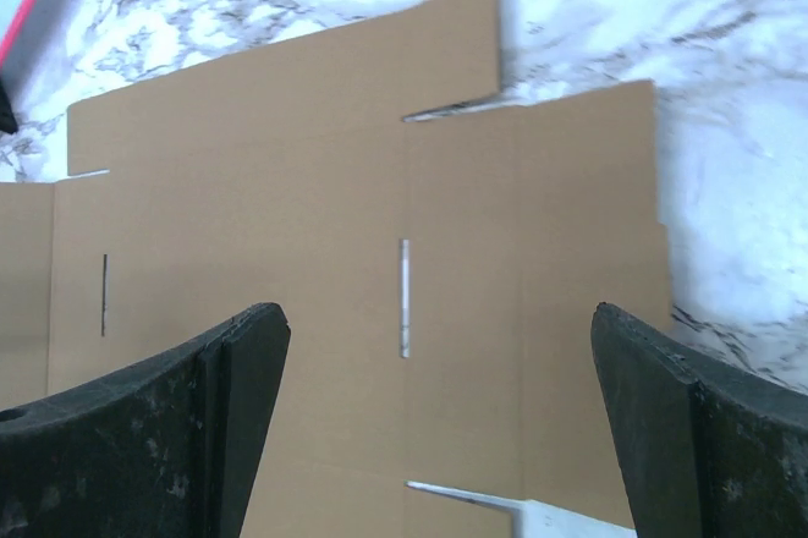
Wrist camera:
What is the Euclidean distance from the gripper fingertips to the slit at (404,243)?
4.9 inches
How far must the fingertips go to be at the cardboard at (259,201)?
8.2 inches
